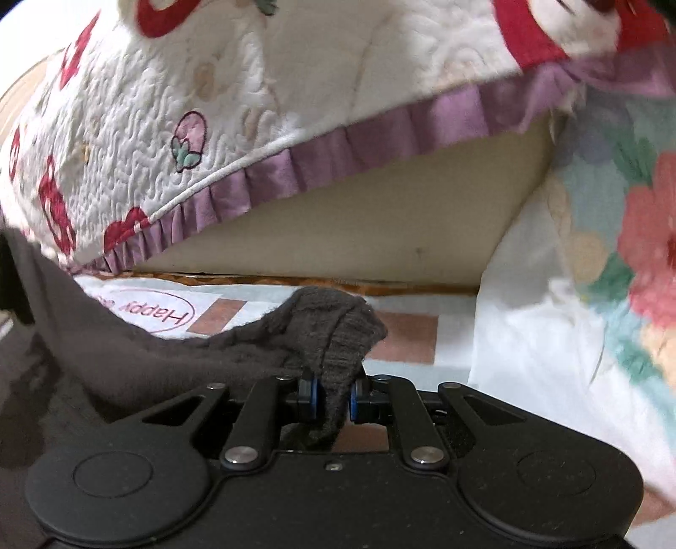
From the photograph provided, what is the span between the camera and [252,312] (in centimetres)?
32.1

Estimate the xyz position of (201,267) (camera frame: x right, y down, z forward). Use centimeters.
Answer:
(-18.0, -3.8, 41.0)

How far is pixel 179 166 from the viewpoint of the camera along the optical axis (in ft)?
1.098

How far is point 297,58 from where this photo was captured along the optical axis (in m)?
0.230

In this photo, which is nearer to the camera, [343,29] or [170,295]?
[343,29]

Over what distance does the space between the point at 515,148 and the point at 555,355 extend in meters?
0.170

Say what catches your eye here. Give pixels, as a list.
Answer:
- flowered fabric (625, 254)
- pale mat (262, 304)
- dark knit garment (330, 330)

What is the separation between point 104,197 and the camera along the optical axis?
41.0 centimetres

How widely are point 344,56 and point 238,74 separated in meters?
0.115

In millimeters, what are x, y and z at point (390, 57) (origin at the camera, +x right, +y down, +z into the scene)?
(46, -190, 201)

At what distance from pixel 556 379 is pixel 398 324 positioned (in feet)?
0.467

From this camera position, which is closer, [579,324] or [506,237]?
[579,324]

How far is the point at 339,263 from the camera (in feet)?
1.111

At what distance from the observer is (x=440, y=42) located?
0.581ft

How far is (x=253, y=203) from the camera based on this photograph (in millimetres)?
319

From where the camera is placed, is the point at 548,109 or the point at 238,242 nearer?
the point at 548,109

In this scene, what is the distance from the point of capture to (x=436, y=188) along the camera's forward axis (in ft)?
0.854

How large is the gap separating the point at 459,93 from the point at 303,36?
151mm
